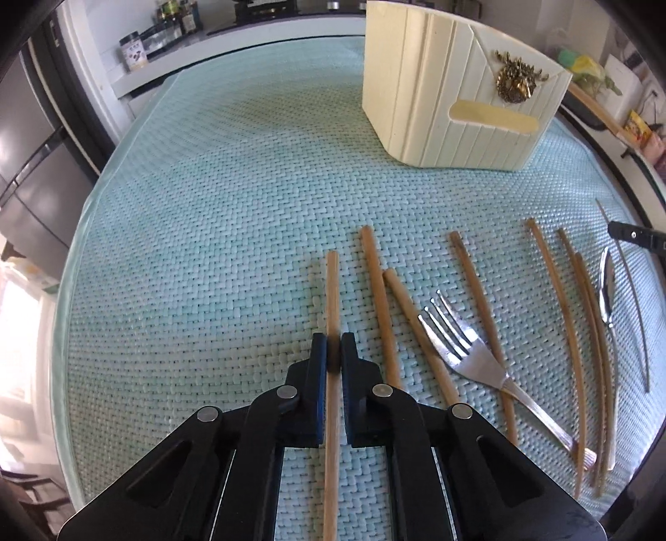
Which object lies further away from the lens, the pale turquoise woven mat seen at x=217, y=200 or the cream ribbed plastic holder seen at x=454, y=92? The pale turquoise woven mat, by depth.
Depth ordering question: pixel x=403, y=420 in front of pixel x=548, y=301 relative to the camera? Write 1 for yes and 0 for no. 1
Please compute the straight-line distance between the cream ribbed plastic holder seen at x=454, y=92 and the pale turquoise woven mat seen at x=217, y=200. approx 18.6 centimetres
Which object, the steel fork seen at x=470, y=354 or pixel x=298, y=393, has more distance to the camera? The more distant is the steel fork seen at x=470, y=354.
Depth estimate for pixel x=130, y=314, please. 13.7 centimetres or so.
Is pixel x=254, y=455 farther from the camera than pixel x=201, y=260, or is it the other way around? Pixel x=201, y=260 sits farther back.
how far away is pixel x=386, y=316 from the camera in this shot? Close to 13.3 centimetres.
